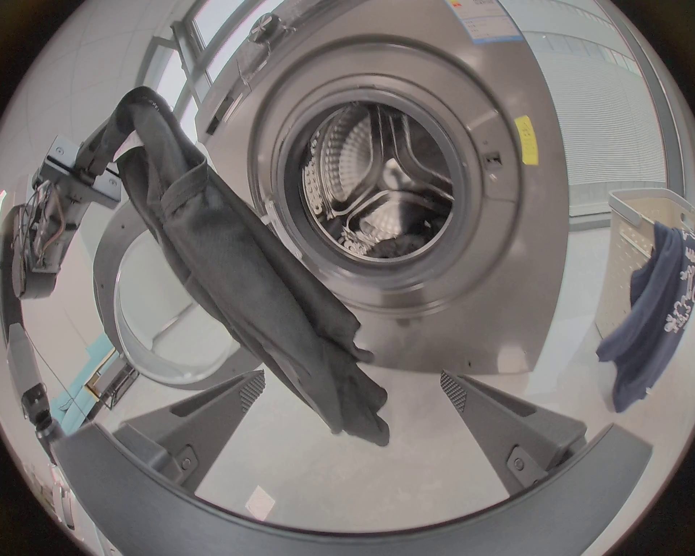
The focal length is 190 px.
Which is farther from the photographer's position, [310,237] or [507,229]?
[310,237]

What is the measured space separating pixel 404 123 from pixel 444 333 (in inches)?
20.00

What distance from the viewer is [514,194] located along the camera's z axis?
0.169 meters

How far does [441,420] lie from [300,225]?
0.527 metres

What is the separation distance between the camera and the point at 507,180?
0.542ft

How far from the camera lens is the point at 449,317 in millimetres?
311

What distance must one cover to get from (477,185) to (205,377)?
0.507m

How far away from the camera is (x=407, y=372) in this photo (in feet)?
1.560

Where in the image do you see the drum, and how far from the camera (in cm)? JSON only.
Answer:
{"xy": [395, 246], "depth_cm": 41.0}

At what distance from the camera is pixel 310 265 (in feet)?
1.341

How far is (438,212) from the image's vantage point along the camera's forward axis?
0.483 meters

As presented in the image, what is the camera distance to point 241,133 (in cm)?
26.6

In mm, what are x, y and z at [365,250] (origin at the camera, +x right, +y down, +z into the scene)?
(44, -69, 467)

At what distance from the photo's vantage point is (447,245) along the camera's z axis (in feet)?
0.811

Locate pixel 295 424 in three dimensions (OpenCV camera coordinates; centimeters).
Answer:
(-15.8, 43.8, 46.4)

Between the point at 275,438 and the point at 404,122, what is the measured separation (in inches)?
37.52

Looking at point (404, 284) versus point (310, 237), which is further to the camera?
point (310, 237)

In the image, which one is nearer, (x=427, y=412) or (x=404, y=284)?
(x=404, y=284)
